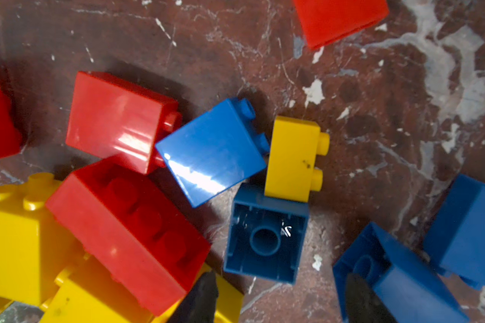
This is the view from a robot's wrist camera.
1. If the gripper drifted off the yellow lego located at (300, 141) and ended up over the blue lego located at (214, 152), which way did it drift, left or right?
Left.
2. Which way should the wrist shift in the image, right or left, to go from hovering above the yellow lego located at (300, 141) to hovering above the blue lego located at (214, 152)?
Left.
